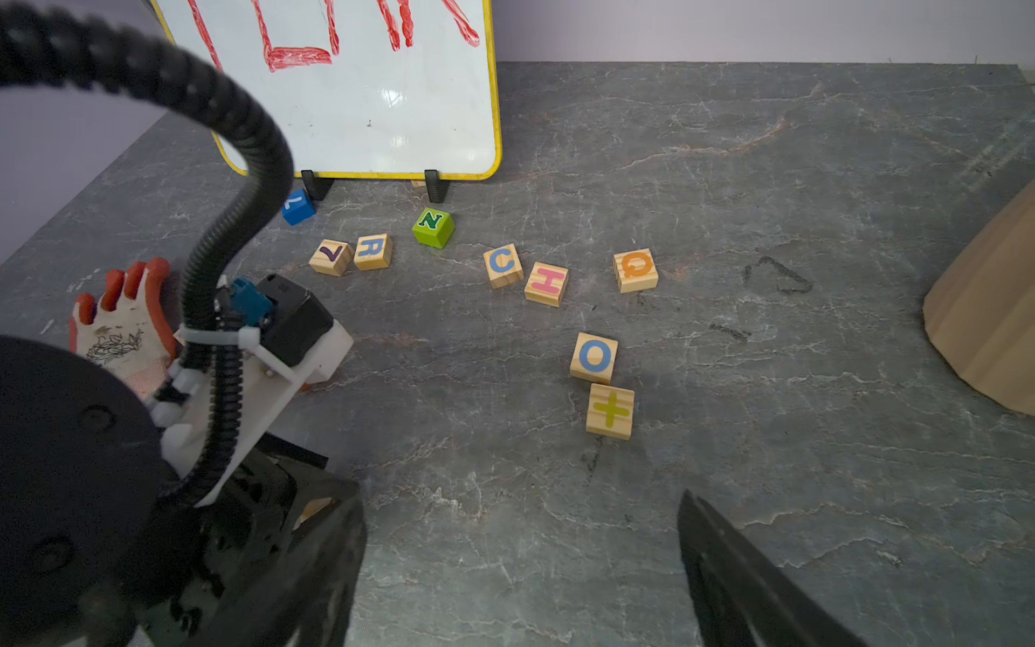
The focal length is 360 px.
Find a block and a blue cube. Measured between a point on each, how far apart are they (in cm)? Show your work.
Block: pixel (609, 419), depth ≈ 24.5 cm
Blue cube: pixel (299, 210), depth ≈ 39.7 cm
Offset across the image ≈ 34.8 cm
Depth offset = 39.7 − 24.5 = 15.2 cm
Distance = √(offset across the image² + depth offset²) = √(34.8² + 15.2²) = 38.0 cm
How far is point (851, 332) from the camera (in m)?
0.27
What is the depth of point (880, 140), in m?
0.35
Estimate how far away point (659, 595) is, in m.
0.21
